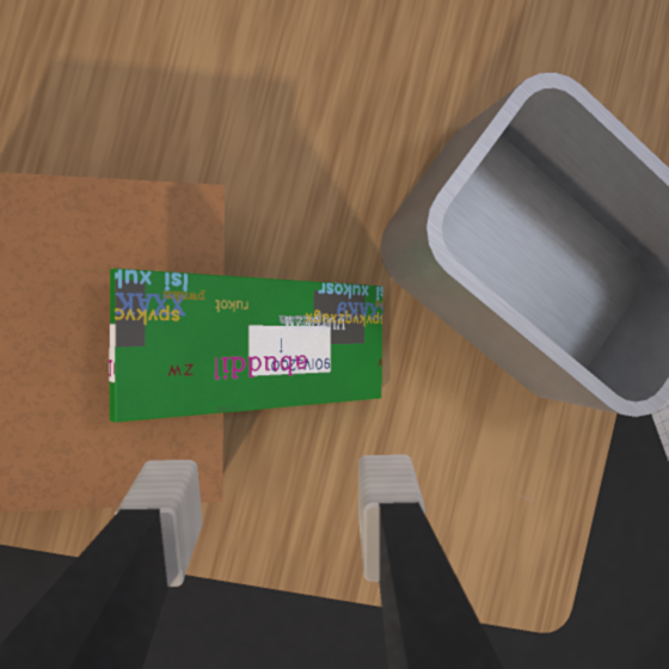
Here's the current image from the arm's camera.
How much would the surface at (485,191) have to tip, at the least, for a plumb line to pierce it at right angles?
0 degrees
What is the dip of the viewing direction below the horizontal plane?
78 degrees
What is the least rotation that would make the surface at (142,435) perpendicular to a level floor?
90 degrees
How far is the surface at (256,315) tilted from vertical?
63 degrees
